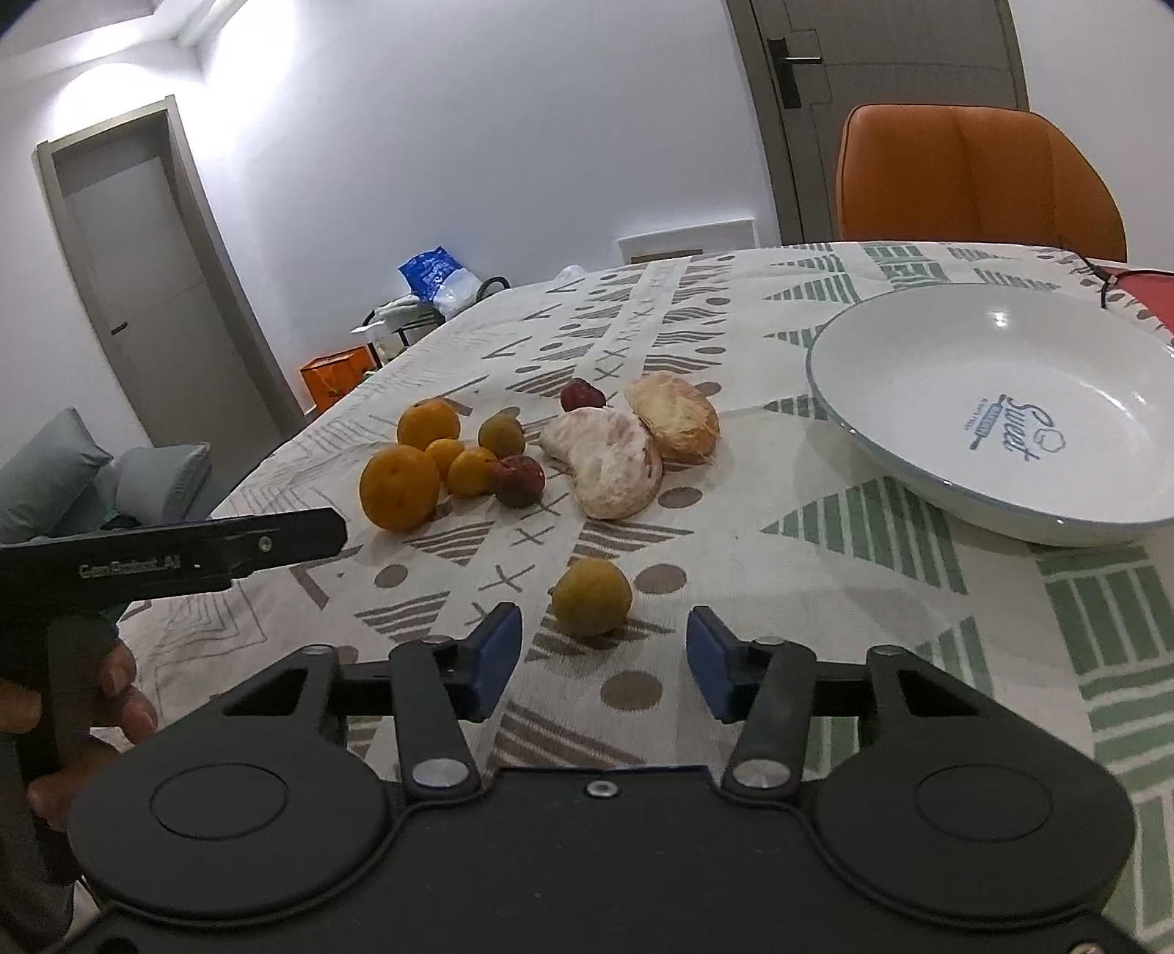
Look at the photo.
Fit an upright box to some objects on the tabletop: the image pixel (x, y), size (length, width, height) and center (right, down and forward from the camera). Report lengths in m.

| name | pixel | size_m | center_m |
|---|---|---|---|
| yellow-green round fruit | [593, 597] | [0.024, 0.020, 0.020] | [0.002, 0.042, 0.175] |

